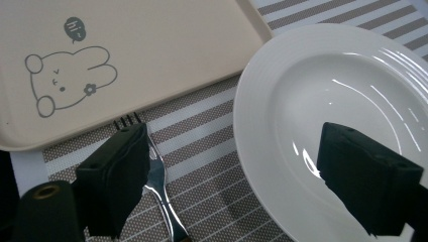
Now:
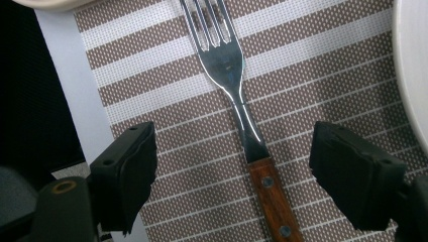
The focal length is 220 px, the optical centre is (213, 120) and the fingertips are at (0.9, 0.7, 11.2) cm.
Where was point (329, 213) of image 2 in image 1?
out of view
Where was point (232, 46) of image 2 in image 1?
[157, 162]
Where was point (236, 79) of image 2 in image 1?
[161, 183]
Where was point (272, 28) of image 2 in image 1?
[178, 149]
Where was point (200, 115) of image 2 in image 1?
[137, 213]
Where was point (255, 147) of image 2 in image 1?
[179, 230]
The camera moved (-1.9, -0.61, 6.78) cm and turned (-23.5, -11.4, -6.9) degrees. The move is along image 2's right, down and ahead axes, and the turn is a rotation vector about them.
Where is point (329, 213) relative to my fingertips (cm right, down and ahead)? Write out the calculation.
In image 1: out of view, so can't triangulate
Depth by eye: about 12.2 cm
Right of the camera = (x - centre x) * depth / focal length = (329 - 213) * 12.2 / 220 = 6.4 cm
Down from the camera = (y - centre y) * depth / focal length = (213 - 120) * 12.2 / 220 = 5.2 cm
Offset = (right, down, depth) - fingertips = (6.4, 5.2, 12.2) - (0.9, 0.7, 11.2) = (5.5, 4.5, 1.0) cm
Between the fingers? no
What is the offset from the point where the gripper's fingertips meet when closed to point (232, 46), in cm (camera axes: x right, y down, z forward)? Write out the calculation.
In image 1: (157, 162)
Lens distortion: small
Corrected for the turn = (157, 162) rotated by (23.5, 11.4, 6.9) degrees = (203, 66)
Parallax in x = 203 - 232 = -29 px
Pixels from centre = 203 - 213 = -10 px
Depth = (focal length * move right - pixels from centre * move ahead) / parallax = (220 * (-1.9) - (-10) * 6.78) / (-29) = (-418 - (-67.8)) / (-29) = -350.2 / (-29) = 12.1 cm
Right of the camera = (x - centre x) * depth / focal length = (232 - 213) * 12.1 / 220 = 1.0 cm
Down from the camera = (y - centre y) * depth / focal length = (46 - 120) * 12.1 / 220 = -4.1 cm
Offset = (right, down, depth) - fingertips = (1.0, -4.1, 12.1) - (0.9, 0.7, 11.2) = (0.1, -4.8, 0.9) cm
Between the fingers? no
